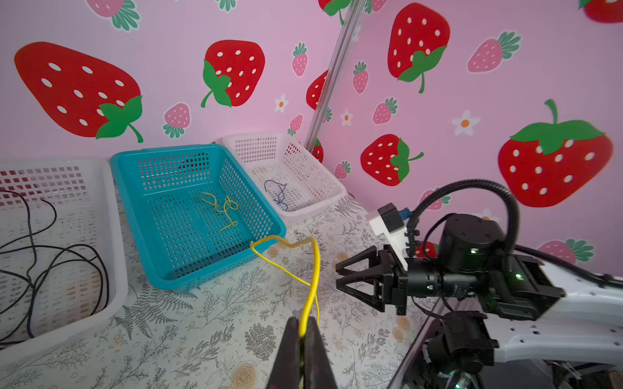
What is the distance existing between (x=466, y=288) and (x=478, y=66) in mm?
529

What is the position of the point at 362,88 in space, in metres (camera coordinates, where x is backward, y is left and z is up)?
(-0.777, -0.214, 0.385)

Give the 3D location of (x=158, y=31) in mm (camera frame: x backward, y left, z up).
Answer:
(-461, 304, 342)

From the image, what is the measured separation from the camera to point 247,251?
416mm

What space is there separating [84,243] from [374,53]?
0.90 metres

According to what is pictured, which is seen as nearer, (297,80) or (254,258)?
(254,258)

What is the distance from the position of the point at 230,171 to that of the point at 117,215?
0.898 ft

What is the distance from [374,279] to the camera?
33.0 centimetres

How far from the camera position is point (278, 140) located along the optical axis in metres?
0.81

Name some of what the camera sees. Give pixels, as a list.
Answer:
- thin yellow wire (315, 269)

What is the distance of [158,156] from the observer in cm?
53.4

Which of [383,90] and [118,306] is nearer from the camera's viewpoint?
[118,306]

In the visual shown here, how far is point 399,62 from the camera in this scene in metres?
0.67

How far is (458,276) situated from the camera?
0.31m

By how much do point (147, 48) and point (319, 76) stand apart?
0.55 m

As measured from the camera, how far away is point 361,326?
0.50m

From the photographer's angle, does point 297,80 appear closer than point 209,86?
No

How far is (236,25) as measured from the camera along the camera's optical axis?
545 millimetres
